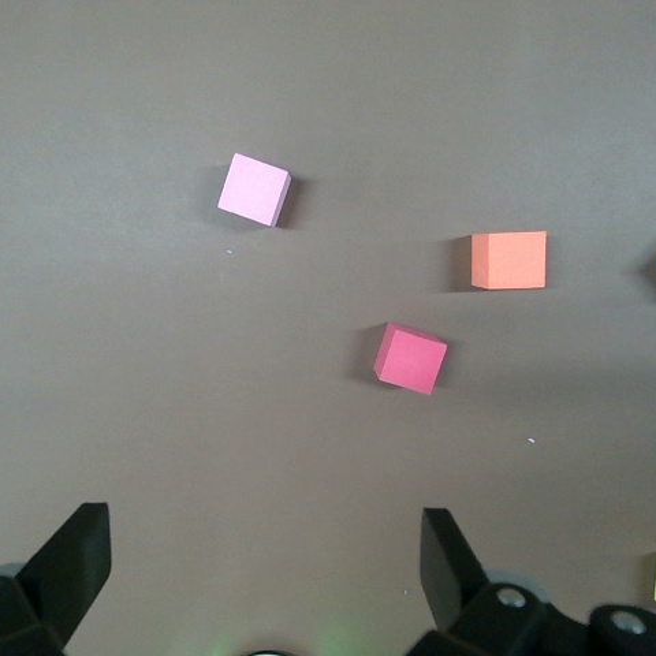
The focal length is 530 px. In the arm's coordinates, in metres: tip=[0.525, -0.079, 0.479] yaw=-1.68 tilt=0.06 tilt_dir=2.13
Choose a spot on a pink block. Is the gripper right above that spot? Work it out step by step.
Pink block: at (257, 185)
Where the gripper would land: (311, 333)
Offset right in the picture ≈ -0.053 m
Offset up in the picture ≈ 0.167 m
Picture right, in the arm's axes = (cos(yaw), sin(yaw)) = (cos(-1.68), sin(-1.68)) = (-0.109, -0.994)
Picture up, in the arm's axes = (-sin(yaw), cos(yaw)) = (0.994, -0.109)
Move = offset right · picture right + offset up · picture up = -0.053 · (-0.109, -0.994) + 0.167 · (0.994, -0.109) = (0.172, 0.034) m
Goal = tip + move = (0.525, -0.079) + (0.172, 0.034) = (0.697, -0.045) m
Distance to move = √(0.172² + 0.034²) = 0.175 m
Lined up (within 0.02 m)? 0.175 ≥ 0.02, so no
